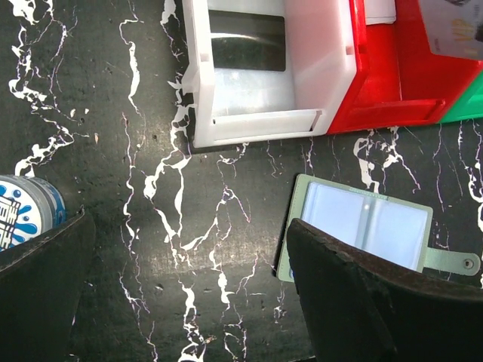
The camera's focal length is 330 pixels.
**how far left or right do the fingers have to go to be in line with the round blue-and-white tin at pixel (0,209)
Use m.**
left by 0.121 meters

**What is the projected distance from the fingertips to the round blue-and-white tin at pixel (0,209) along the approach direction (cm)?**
3.8 centimeters

